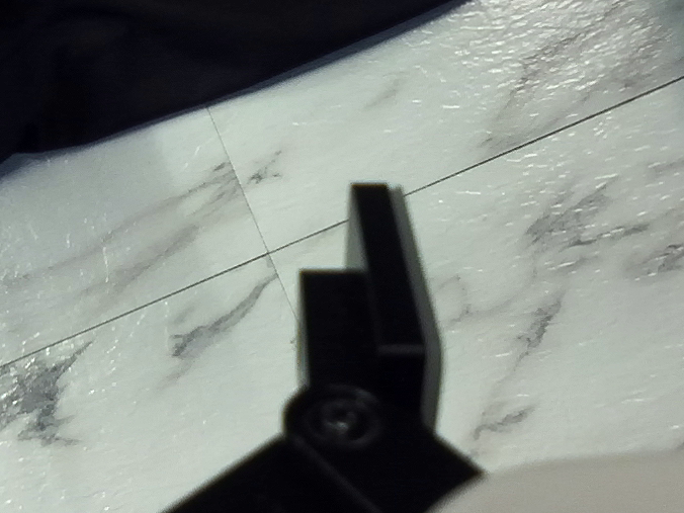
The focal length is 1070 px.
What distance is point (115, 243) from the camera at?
0.579 meters
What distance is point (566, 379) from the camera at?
0.576 meters
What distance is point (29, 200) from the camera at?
0.580 meters
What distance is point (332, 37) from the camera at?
0.578 meters
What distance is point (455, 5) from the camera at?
0.590 meters
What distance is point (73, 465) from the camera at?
0.570 meters
